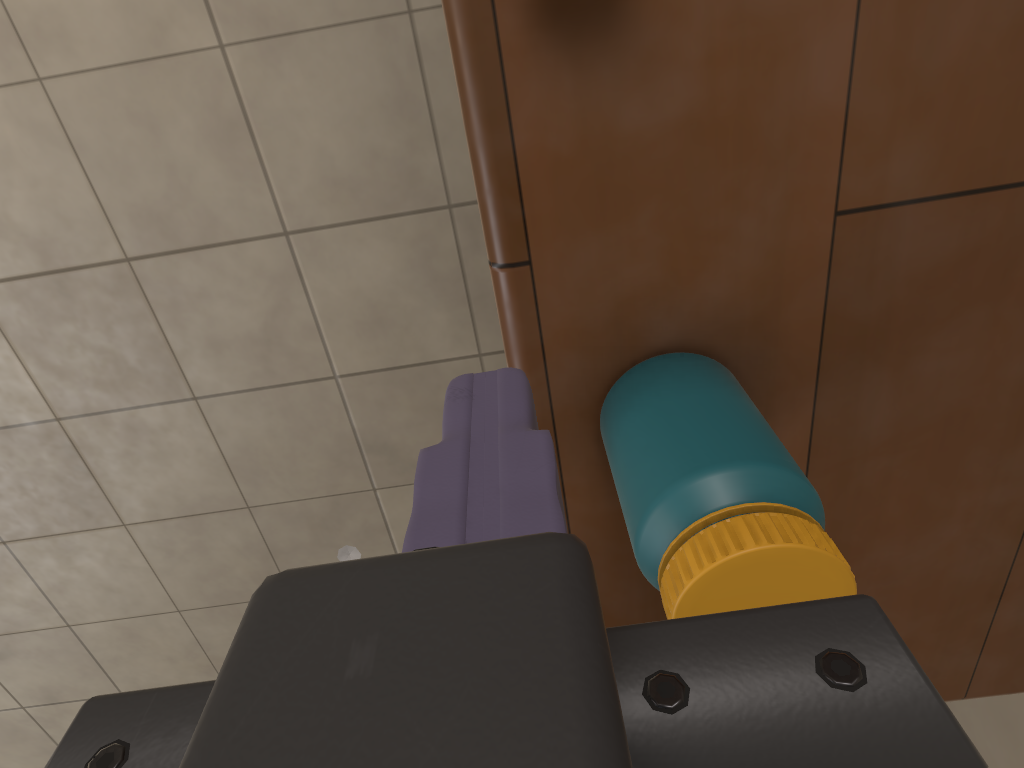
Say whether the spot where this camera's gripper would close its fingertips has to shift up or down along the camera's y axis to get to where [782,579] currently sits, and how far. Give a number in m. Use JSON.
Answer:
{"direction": "down", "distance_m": 0.057}

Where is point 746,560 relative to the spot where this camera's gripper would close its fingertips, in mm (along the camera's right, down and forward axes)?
(81, 49, 42)

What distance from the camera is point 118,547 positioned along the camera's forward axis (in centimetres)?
145.9

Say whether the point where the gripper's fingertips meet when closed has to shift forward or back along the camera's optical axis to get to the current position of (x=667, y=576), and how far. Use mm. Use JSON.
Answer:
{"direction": "forward", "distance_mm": 62}

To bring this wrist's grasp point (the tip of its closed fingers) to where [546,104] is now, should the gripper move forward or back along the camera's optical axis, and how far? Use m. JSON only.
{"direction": "forward", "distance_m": 0.092}

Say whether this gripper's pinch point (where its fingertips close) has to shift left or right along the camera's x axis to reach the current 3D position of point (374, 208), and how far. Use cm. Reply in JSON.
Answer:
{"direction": "left", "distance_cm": 24.0}

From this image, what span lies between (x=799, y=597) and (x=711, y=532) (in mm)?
37

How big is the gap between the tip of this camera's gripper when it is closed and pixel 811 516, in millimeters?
140

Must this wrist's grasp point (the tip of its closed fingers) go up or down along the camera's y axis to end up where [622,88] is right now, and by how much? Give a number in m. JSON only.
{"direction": "up", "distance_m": 0.129}

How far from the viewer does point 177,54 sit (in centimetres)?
95.3

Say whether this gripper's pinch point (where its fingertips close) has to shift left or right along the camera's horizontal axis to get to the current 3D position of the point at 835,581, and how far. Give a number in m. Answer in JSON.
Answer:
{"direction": "right", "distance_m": 0.114}

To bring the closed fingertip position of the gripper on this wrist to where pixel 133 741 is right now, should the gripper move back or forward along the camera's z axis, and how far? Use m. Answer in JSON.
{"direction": "back", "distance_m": 0.090}

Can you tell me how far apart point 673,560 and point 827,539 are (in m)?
0.053

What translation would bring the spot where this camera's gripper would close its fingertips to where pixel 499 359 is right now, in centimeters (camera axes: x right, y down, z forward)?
(-2.1, -5.8, 107.9)

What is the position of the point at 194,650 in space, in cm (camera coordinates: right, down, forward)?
(-86.2, 72.3, 165.1)

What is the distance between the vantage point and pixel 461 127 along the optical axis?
1018 mm

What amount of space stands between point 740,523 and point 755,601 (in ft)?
0.093

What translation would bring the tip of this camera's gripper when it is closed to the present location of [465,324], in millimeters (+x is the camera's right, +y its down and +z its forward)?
(-87, -125, 1038)

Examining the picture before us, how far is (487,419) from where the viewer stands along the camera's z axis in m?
0.132

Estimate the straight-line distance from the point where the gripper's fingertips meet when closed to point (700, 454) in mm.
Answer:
110
